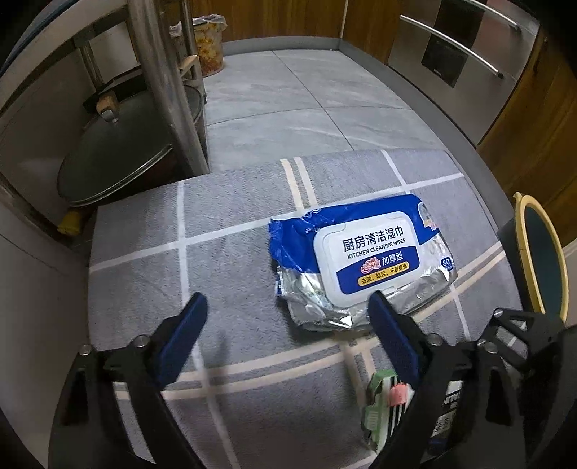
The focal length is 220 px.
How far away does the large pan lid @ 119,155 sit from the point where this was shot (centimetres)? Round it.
Relative to the camera, the large pan lid @ 119,155 sits at a depth of 24 centimetres.
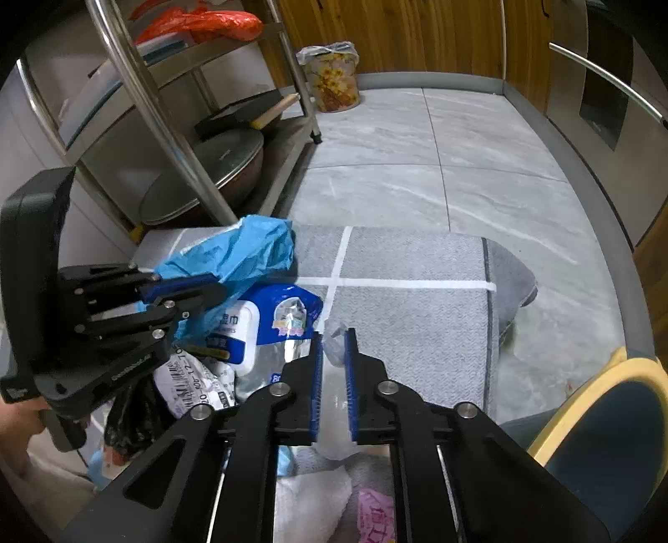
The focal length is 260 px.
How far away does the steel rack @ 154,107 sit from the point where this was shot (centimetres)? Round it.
Relative to the camera, the steel rack @ 154,107 sits at a depth of 21 centimetres.
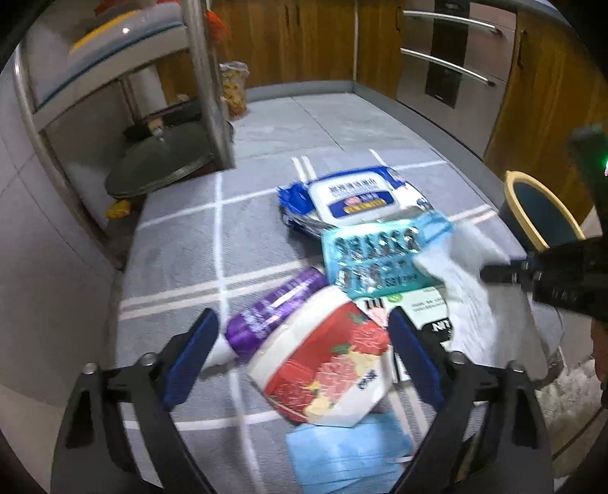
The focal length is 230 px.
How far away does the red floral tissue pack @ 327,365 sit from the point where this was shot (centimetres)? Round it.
Relative to the camera, the red floral tissue pack @ 327,365 sits at a depth of 13 centimetres.
